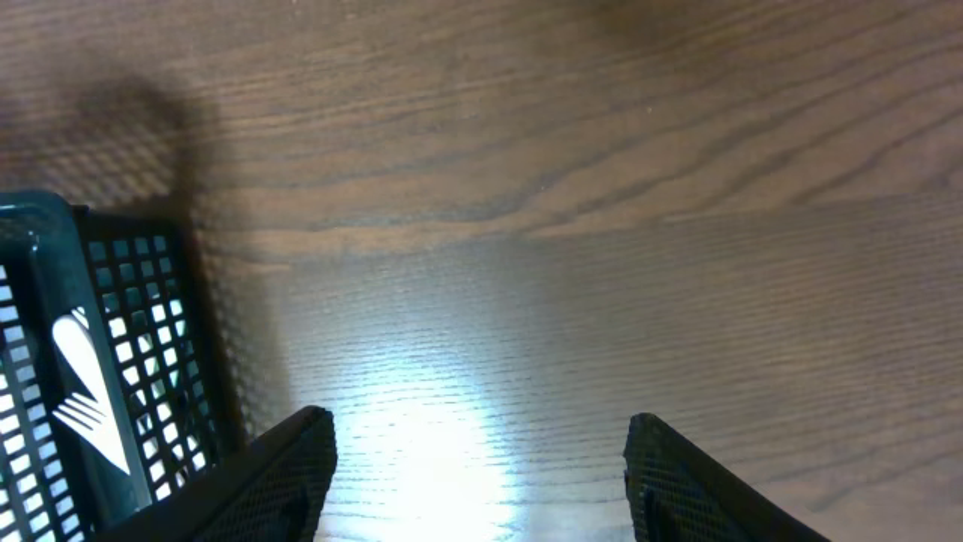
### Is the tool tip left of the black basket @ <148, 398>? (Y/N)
N.

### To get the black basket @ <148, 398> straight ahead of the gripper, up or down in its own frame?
down

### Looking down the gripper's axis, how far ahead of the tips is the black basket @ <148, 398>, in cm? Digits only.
11.8

